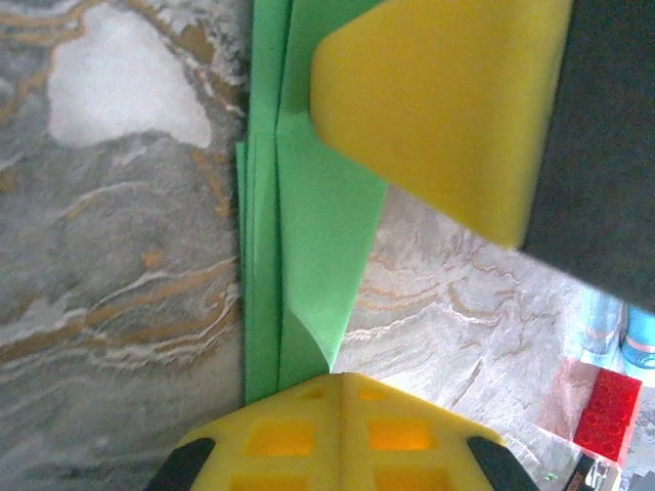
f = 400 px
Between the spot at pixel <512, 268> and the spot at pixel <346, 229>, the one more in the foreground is the spot at pixel <346, 229>.
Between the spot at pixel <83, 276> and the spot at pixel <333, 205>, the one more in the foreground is the spot at pixel <83, 276>.
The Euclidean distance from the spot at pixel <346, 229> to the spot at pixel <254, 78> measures 34 millimetres.
